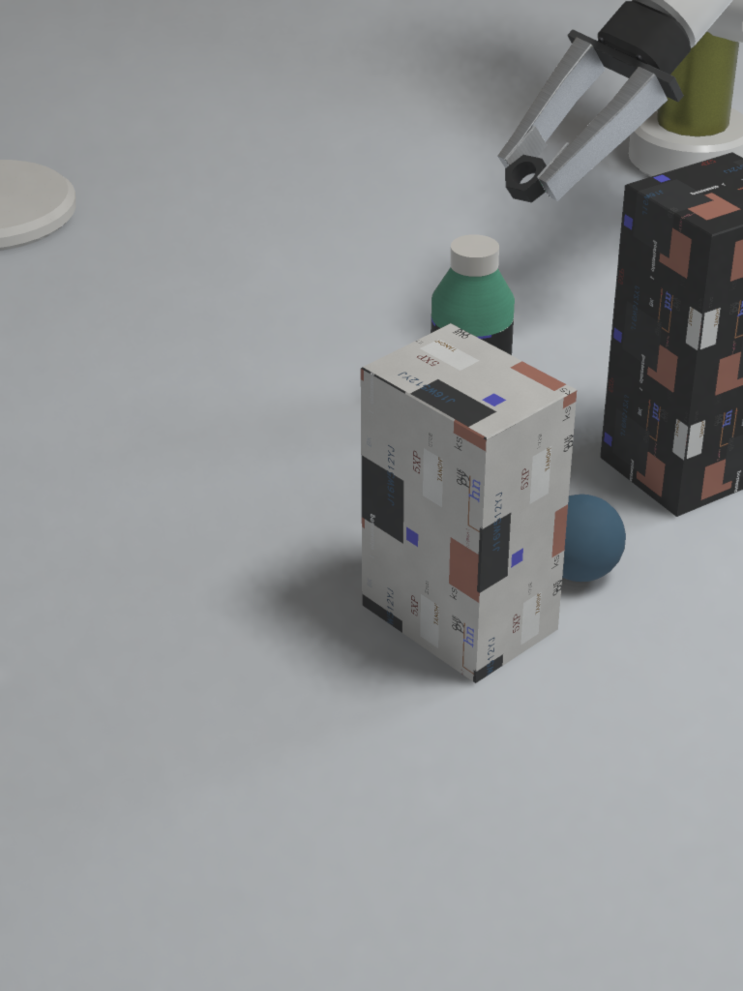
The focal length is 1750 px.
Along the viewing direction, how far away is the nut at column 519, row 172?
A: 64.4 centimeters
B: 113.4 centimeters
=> B: 113.4 centimeters
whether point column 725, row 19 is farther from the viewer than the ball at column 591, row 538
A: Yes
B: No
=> A: Yes
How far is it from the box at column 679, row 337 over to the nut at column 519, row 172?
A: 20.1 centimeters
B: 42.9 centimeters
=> A: 20.1 centimeters
